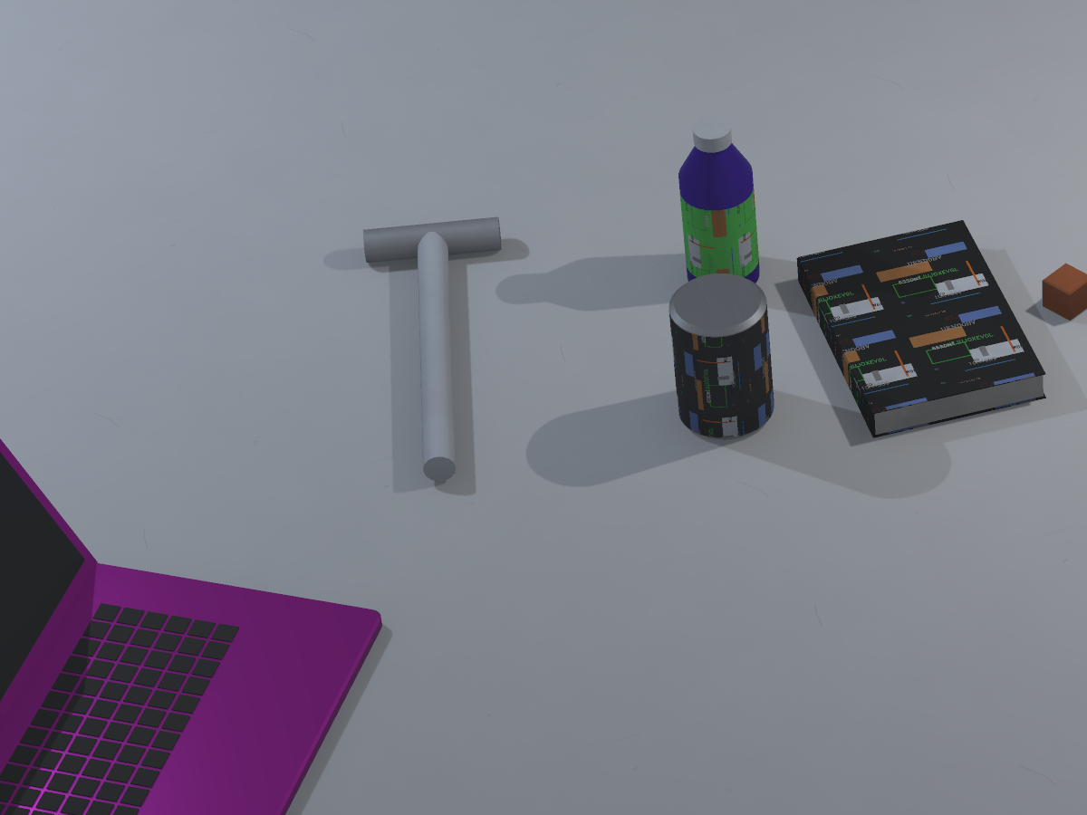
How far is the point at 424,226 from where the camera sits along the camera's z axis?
3.42 metres

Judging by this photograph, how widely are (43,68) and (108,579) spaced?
0.69m

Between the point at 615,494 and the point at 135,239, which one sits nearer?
the point at 615,494

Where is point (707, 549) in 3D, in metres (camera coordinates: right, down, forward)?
(0.121, 0.105, 3.140)

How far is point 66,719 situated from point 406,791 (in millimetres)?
260

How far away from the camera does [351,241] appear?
11.360 feet

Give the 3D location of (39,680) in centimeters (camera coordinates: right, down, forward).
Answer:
(-36.7, 19.9, 308.0)

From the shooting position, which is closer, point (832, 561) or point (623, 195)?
point (832, 561)

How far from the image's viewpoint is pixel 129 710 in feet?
9.99

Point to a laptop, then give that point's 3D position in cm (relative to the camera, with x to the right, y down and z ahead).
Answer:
[155, 678], at (-28.2, 19.7, 306.9)

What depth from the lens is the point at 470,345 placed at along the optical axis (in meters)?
3.35

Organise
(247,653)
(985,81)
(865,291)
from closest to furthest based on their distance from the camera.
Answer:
(247,653) → (865,291) → (985,81)

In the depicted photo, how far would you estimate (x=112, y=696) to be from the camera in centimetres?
305.8

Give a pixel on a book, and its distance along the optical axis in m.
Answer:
[920, 329], 3.273 m

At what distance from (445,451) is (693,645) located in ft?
0.90

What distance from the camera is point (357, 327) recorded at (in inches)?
132.94

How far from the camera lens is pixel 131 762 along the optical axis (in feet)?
9.86

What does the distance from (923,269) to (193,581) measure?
63.5 cm

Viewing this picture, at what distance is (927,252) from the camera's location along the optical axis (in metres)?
3.34
